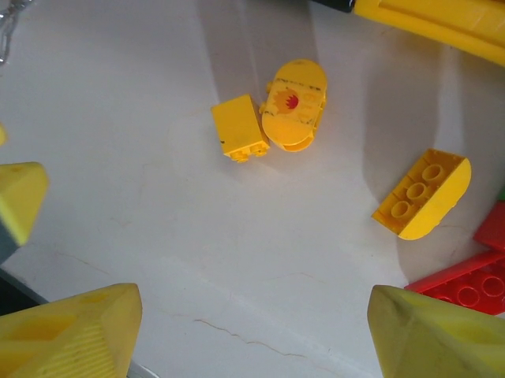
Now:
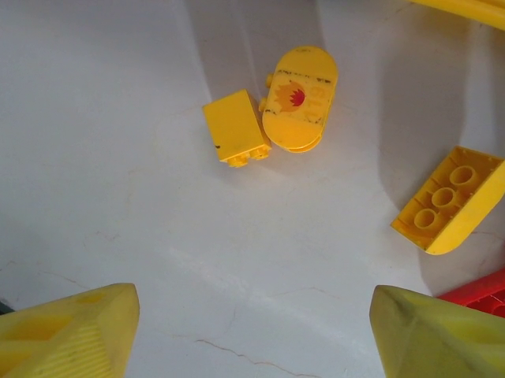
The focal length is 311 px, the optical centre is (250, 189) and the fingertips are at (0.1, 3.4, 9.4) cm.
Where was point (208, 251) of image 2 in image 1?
[209, 238]
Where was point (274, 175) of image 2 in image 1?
[272, 171]
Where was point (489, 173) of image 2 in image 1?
[453, 169]
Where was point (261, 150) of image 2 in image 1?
[260, 147]
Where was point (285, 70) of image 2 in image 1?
[282, 78]
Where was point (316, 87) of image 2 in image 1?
[308, 94]
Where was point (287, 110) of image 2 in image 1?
[283, 112]
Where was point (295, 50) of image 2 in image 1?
[292, 63]
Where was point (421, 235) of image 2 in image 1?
[396, 222]
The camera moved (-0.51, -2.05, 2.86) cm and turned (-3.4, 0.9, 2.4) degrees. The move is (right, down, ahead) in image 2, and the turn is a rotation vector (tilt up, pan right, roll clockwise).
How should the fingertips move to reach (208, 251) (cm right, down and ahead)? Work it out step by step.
In image 1: (209, 238)
Lens distortion: small
Without the rotation = (209, 238) rotated by (3.4, -0.9, -2.4) degrees = (206, 221)
Shift in y = 221 - 251 = -30 px
Pixels from centre = 221 - 189 = 32 px
Depth = (focal length * move down - pixels from centre * move ahead) / shift = (311 * (-2.05) - 32 * 2.86) / (-30) = (-637.55 - 91.52) / (-30) = -729.07 / (-30) = 24.3 cm
Right of the camera = (x - centre x) * depth / focal length = (208 - 250) * 24.3 / 311 = -3.3 cm
Down from the camera = (y - centre y) * depth / focal length = (251 - 189) * 24.3 / 311 = 4.8 cm
From the fingertips = (right, down, depth) - fingertips = (-3.3, 4.8, 24.3) - (0.1, 3.4, 9.4) = (-3.4, 1.4, 14.9) cm
Is that point where the fingertips would close? no
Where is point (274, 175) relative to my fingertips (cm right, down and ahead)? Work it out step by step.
In image 1: (272, 171)
Lens distortion: small
Without the rotation = (272, 171) rotated by (3.4, -0.9, -2.4) degrees = (266, 152)
Shift in y = 152 - 175 = -23 px
Pixels from centre = 152 - 189 = -37 px
Depth = (focal length * move down - pixels from centre * move ahead) / shift = (311 * (-2.05) - (-37) * 2.86) / (-23) = (-637.55 - (-105.82)) / (-23) = -531.73 / (-23) = 23.1 cm
Right of the camera = (x - centre x) * depth / focal length = (274 - 250) * 23.1 / 311 = 1.8 cm
Down from the camera = (y - centre y) * depth / focal length = (175 - 189) * 23.1 / 311 = -1.0 cm
From the fingertips = (right, down, depth) - fingertips = (1.8, -1.0, 23.1) - (0.1, 3.4, 9.4) = (1.7, -4.4, 13.7) cm
Is that point where the fingertips would close? no
